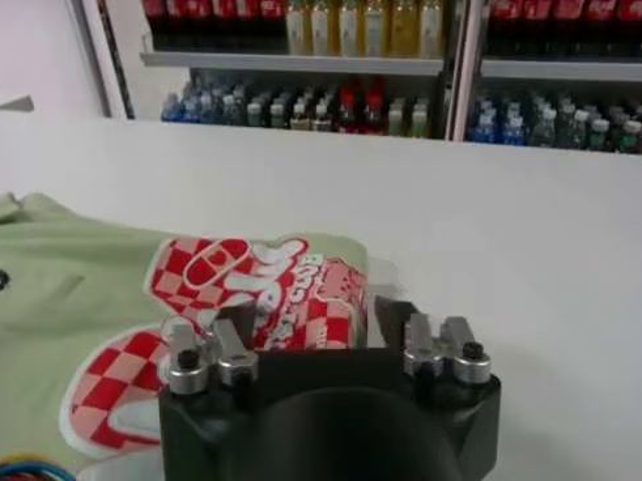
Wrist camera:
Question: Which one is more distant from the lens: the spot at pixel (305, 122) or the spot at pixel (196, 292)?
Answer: The spot at pixel (305, 122).

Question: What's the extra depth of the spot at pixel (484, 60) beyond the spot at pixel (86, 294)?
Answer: 0.846 m.

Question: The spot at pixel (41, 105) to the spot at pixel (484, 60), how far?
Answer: 2.147 m.

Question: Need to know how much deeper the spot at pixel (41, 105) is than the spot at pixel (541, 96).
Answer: 0.909 m.

